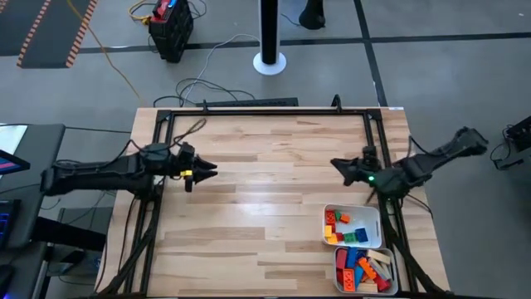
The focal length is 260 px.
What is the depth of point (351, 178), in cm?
74.3
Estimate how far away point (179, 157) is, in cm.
80.0
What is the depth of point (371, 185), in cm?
78.4
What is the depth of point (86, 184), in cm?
82.8
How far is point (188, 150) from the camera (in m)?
0.80
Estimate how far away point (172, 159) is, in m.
0.83
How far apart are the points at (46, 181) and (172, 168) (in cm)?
36.3
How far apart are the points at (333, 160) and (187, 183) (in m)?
0.46
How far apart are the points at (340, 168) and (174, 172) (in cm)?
51.7
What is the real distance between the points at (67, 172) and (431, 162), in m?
1.02
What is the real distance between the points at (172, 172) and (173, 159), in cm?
3.9
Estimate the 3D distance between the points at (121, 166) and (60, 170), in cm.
15.8
